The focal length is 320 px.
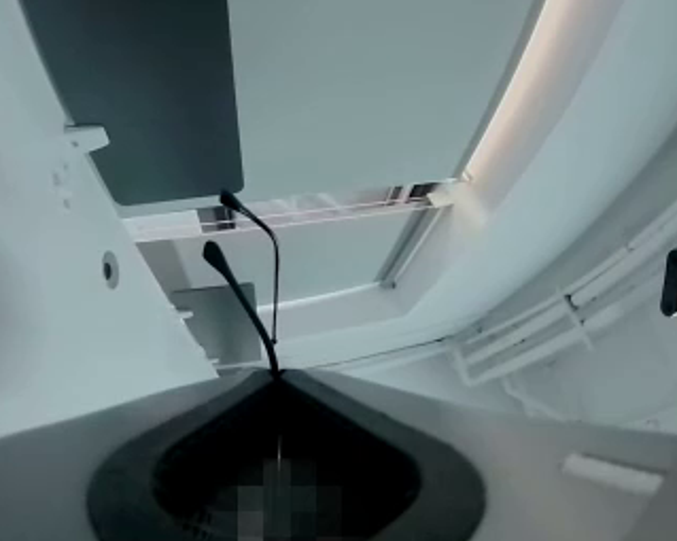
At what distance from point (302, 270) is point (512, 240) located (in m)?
0.876

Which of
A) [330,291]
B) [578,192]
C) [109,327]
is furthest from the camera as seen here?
[330,291]

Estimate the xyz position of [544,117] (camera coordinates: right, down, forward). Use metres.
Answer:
(0.548, -0.374, 0.721)

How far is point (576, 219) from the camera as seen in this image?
4.419 feet

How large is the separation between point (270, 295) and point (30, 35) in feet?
4.356

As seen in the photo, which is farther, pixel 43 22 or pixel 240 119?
pixel 240 119

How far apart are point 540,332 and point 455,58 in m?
2.039

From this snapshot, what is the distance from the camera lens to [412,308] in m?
1.642

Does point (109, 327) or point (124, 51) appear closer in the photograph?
point (124, 51)

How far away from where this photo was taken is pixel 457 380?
277.4cm

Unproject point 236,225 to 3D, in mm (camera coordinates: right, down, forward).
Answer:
(-330, -142, 994)

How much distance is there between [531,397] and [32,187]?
10.629 feet

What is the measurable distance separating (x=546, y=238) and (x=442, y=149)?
0.863 meters

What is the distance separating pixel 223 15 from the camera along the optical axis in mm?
283

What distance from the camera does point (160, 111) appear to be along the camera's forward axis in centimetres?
35.9

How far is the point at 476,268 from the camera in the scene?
54.58 inches

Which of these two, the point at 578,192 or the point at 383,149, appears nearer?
the point at 383,149

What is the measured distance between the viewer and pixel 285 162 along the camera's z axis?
761 mm

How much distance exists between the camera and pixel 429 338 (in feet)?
8.405

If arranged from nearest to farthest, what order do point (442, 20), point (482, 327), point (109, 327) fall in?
point (109, 327) → point (442, 20) → point (482, 327)

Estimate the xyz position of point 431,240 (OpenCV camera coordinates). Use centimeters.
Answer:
(39.2, -11.9, 133.6)

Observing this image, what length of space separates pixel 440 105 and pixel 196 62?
62.6 centimetres

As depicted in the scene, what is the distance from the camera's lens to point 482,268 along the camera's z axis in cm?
141.3
